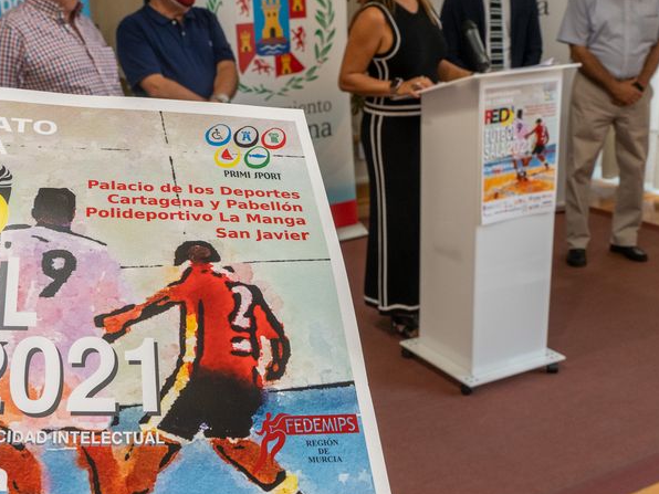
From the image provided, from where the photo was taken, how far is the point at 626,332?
316 centimetres

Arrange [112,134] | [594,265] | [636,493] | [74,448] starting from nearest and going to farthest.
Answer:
[74,448]
[112,134]
[636,493]
[594,265]

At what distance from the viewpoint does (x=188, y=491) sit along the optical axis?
1.92ft

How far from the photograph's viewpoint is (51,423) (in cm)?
59

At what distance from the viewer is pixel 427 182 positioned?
2.78 m

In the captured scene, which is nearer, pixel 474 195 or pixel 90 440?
pixel 90 440

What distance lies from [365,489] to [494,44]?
3259 mm

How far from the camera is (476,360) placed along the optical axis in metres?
2.73

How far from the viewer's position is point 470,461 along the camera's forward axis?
235 cm

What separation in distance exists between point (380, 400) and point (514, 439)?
0.44 meters

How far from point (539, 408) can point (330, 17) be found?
233 cm

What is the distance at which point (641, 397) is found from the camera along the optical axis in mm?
2689

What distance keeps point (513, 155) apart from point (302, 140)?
1868mm

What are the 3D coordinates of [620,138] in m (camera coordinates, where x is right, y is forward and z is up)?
(1.32, 3.91, 0.49)

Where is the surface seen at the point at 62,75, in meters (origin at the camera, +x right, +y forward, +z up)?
(-0.69, 2.11, 0.44)

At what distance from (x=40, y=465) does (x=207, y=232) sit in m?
0.23

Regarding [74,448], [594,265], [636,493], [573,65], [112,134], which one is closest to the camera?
[74,448]

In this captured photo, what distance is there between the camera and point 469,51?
357 centimetres

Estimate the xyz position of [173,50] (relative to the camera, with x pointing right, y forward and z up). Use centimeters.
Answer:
(-56, 296, 70)

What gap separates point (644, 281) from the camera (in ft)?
12.0

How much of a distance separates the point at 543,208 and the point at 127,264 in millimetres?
2189

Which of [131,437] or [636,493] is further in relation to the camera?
[636,493]
